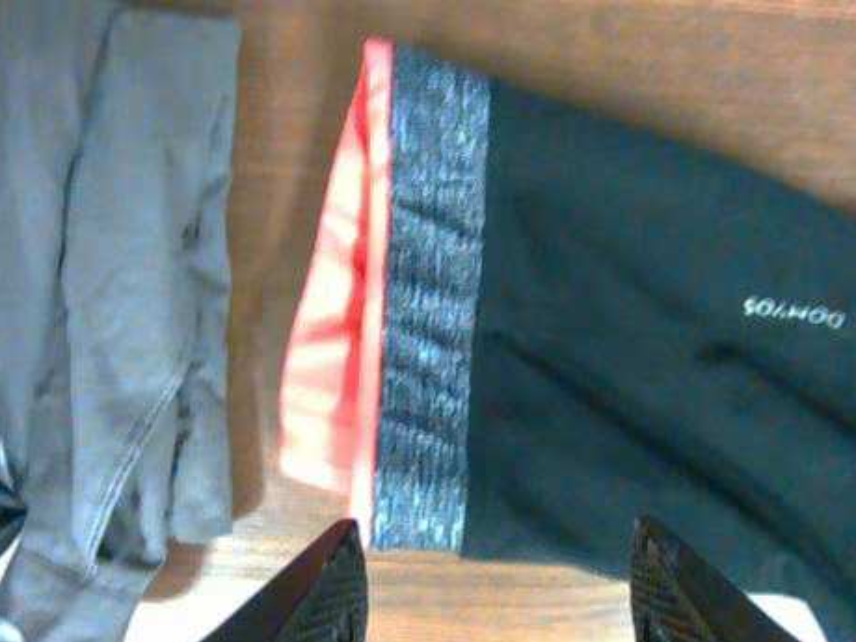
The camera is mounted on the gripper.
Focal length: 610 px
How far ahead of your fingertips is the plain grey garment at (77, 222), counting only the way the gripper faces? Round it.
Approx. 0.15 metres.

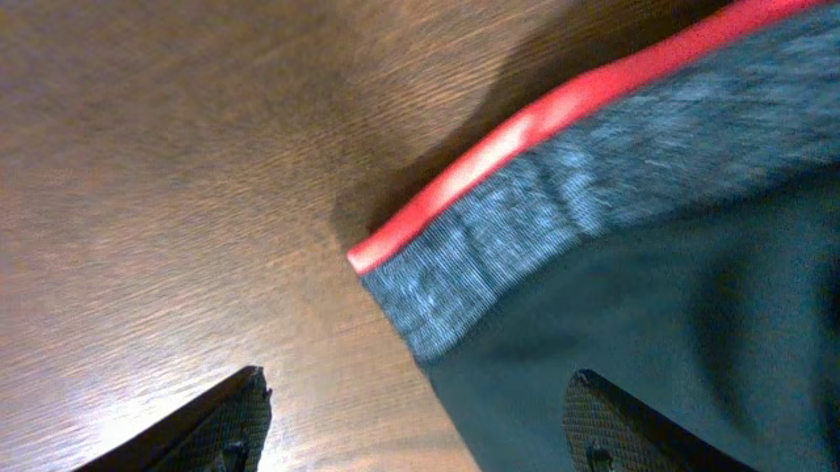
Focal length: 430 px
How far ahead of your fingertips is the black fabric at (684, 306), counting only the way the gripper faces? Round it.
Approx. 0.05 metres.

